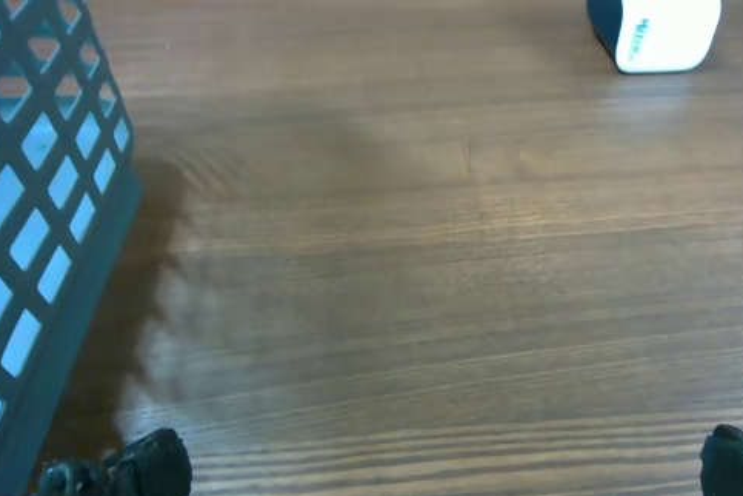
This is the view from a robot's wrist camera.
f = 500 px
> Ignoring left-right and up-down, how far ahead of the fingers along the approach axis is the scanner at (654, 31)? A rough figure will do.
I'd say 0.40 m.
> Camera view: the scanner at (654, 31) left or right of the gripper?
Hmm, right.
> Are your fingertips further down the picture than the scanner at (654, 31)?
Yes.
